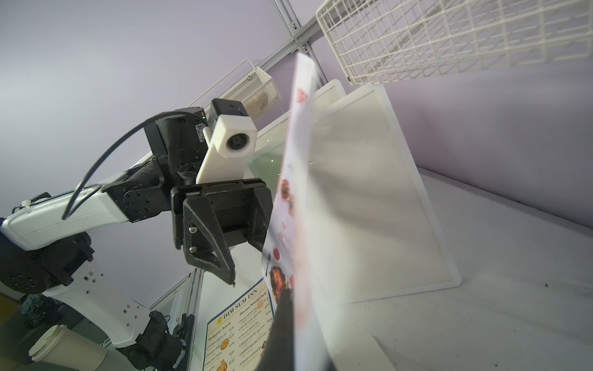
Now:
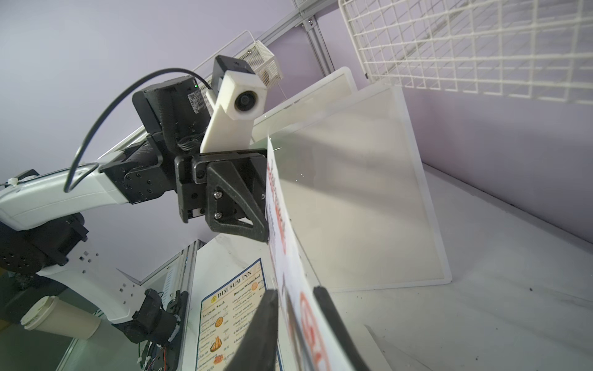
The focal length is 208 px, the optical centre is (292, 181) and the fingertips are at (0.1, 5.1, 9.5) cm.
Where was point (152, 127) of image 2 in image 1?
[158, 150]
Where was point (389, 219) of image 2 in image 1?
[391, 229]
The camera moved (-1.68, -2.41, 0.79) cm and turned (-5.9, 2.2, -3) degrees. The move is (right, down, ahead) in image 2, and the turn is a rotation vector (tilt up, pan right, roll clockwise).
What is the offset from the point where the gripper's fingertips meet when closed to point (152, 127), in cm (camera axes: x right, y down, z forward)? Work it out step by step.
Match in image 1: (158, 150)
Lens distortion: small
Corrected for the turn = (158, 150) rotated by (5.9, -2.2, 3) degrees = (146, 119)
Parallax in y = 119 - 127 = -8 px, too small to triangulate
Depth ≈ 24.6 cm
Right of the camera ≈ -16.7 cm
Down from the camera ≈ -6.0 cm
Offset = (right, down, depth) - fingertips = (-16.7, -6.0, 24.6) - (0.1, 5.1, 9.5) = (-16.8, -11.1, 15.1) cm
Would the fingertips close on that exact spot? no
